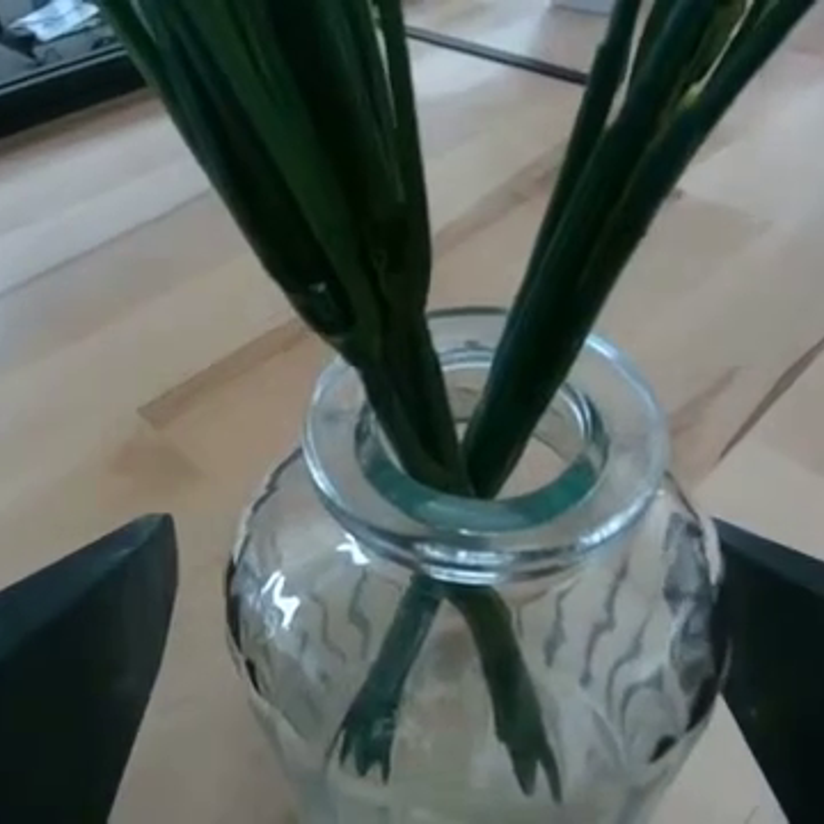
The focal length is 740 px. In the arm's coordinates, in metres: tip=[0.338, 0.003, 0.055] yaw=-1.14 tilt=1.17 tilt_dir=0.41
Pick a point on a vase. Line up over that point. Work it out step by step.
Vase: pixel (589, 550)
Going straight down, the gripper lands at: (432, 548)
Offset right in the picture ≈ 0.009 m
Offset up in the picture ≈ -0.027 m
Picture right, in the arm's axes = (cos(yaw), sin(yaw)) = (cos(-1.14), sin(-1.14)) = (0.418, -0.909)
Picture up, in the arm's axes = (-sin(yaw), cos(yaw)) = (0.909, 0.418)
Move = offset right × picture right + offset up × picture up = 0.009 × (0.418, -0.909) + (-0.027) × (0.909, 0.418) = (-0.021, -0.019) m
Goal = tip + move = (0.338, 0.003) + (-0.021, -0.019) = (0.317, -0.016) m
Length of the move = √((-0.021)² + (-0.019)²) = 0.028 m
Lined up before the move (within 0.02 m)? 0.028 ≥ 0.02, so no
